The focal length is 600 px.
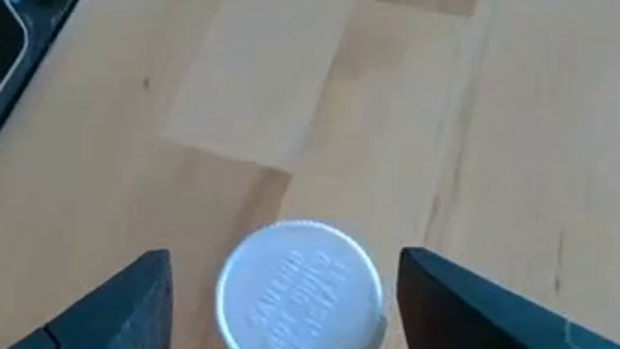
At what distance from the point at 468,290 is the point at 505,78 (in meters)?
0.114

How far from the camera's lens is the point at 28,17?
19.8cm

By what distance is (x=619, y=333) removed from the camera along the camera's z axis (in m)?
0.153

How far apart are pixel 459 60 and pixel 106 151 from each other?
0.112 meters

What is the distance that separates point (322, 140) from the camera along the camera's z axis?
0.586ft

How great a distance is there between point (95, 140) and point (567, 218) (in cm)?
13.5

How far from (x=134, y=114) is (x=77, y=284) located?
56 millimetres

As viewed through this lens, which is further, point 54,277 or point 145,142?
point 145,142

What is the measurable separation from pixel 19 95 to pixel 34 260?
6.0cm

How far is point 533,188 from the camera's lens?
0.171 metres

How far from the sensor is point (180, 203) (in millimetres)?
169

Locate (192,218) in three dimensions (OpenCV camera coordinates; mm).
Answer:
(-33, 12, 167)

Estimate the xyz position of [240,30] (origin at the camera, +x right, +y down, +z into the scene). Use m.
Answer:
(-0.024, -0.048, 0.199)

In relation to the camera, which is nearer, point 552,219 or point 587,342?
point 587,342

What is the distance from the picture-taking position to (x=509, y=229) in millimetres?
166

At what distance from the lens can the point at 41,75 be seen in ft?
0.627

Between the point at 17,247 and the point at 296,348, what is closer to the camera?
the point at 296,348

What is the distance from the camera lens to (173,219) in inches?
6.57

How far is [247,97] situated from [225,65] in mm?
15

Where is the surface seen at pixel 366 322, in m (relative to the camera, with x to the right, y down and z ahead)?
(0.008, 0.022, 0.093)

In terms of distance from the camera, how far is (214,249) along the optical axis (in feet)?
0.534

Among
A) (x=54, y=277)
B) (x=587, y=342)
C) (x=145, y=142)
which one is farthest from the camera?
(x=145, y=142)

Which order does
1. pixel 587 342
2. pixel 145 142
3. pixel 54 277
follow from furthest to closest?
1. pixel 145 142
2. pixel 54 277
3. pixel 587 342
